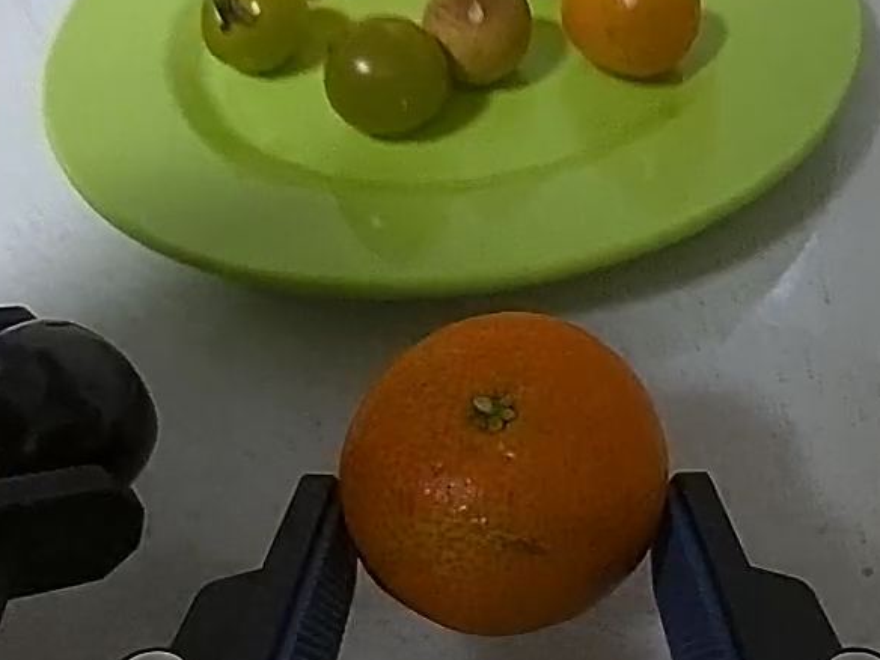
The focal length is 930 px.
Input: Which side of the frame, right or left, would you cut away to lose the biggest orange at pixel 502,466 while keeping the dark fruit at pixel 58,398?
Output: Right.
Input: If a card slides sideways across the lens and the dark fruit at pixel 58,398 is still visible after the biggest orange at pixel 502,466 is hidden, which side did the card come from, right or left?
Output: Right.
